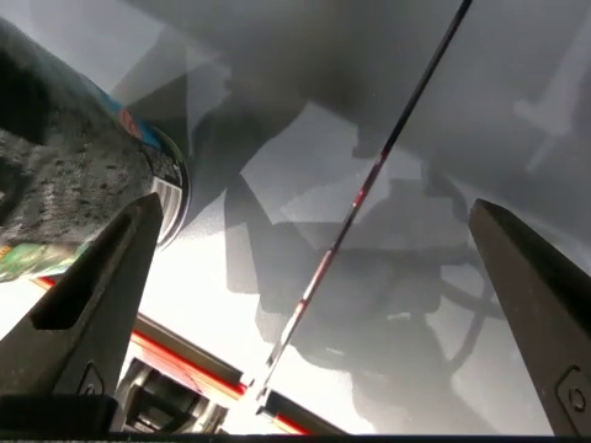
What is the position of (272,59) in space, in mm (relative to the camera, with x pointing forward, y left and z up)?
(198, 11, 80)

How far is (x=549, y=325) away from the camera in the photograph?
8.6cm

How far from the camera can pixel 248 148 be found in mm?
194

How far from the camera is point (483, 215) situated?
0.115 meters

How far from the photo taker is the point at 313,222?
7.49 inches

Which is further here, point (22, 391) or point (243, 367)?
point (243, 367)

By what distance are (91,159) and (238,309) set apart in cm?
10.4

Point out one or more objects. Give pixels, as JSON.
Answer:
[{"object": "can", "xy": [15, 160]}]

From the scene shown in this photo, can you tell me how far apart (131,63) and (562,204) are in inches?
8.57

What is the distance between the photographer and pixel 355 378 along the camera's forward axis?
0.600 feet

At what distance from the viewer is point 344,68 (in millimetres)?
197

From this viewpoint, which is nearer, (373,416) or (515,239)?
(515,239)

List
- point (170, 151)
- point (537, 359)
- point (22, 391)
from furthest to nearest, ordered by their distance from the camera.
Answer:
point (170, 151) → point (537, 359) → point (22, 391)

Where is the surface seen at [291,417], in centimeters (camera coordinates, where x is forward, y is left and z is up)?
(18.7, 0.2, -9.1)

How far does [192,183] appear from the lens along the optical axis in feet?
0.635

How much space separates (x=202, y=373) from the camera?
18.7 centimetres

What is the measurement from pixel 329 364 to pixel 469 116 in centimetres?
13.4

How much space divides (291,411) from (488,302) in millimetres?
103
